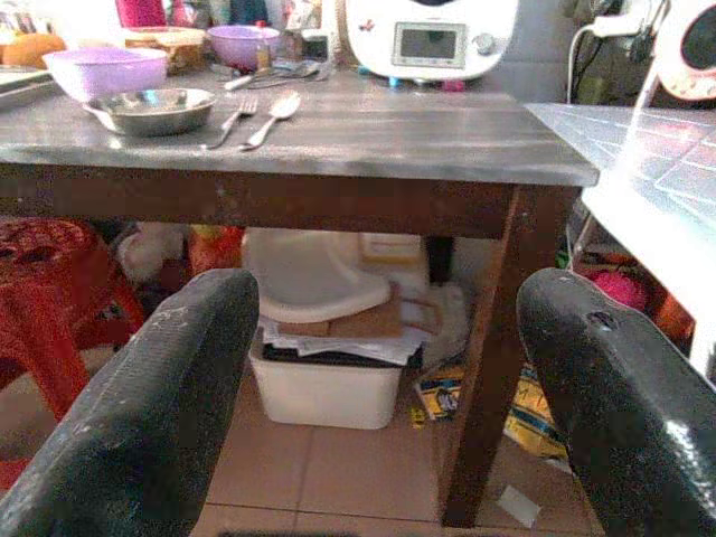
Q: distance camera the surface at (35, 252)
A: roughly 73.5 cm
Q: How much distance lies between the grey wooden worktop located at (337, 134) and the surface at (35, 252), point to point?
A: roughly 56.9 cm
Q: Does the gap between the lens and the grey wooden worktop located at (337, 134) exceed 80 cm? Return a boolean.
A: false
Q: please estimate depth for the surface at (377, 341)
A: roughly 88.6 cm
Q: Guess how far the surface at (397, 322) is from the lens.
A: roughly 92.5 cm
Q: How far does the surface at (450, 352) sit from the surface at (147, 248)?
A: roughly 73.7 cm
